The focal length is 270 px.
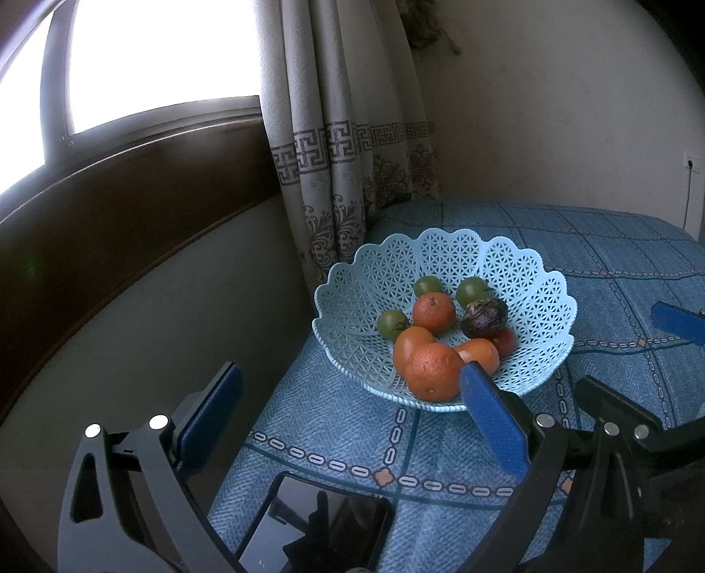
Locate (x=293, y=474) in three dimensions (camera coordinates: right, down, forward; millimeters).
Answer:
(-37, 122, 144)

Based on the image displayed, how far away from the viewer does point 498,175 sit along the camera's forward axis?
0.990 meters

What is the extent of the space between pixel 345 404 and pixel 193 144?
0.288m

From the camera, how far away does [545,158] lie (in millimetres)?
851

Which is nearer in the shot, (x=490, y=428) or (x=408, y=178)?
(x=490, y=428)

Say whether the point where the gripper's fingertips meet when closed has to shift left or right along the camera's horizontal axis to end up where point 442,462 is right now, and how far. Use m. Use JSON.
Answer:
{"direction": "right", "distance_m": 0.059}

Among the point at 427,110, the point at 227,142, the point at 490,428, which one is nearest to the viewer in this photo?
the point at 490,428

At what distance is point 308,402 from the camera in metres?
0.199

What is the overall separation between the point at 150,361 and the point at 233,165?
0.762 feet

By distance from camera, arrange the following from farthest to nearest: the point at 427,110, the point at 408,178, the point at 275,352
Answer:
the point at 427,110
the point at 408,178
the point at 275,352

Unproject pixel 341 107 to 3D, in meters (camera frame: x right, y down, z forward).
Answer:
(-0.009, -0.201, 0.253)

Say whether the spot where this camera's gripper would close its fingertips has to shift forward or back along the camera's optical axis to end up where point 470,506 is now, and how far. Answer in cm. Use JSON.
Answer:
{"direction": "back", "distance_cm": 2.4}

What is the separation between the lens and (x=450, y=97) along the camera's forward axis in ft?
2.892

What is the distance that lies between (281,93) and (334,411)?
0.316 meters

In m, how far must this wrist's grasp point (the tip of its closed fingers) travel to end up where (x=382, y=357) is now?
0.096

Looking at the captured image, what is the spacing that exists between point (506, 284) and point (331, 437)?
8.40 inches

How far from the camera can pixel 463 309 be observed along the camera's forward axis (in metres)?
0.245

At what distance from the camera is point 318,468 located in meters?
0.150

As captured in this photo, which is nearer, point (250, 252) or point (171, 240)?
point (171, 240)

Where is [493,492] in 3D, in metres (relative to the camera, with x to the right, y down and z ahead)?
(0.086, 0.121, 0.110)

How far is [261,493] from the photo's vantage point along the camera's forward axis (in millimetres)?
133

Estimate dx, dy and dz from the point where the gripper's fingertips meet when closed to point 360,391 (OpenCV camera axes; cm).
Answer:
(0.9, 4.5, 7.1)

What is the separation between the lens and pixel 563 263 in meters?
0.277

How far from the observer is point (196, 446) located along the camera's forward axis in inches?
2.51

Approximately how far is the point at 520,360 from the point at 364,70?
0.586 m

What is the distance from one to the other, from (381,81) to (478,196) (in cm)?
79.9

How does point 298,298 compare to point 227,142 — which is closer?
point 227,142
